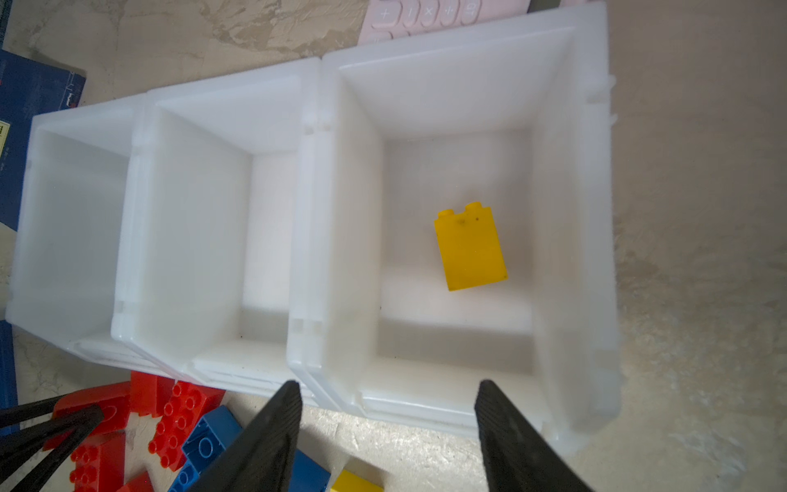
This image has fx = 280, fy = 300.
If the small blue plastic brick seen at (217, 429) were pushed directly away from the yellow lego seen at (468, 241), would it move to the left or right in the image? left
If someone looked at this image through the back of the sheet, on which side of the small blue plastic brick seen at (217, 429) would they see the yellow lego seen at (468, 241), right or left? left
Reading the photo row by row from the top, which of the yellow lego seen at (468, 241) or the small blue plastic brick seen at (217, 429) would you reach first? the yellow lego
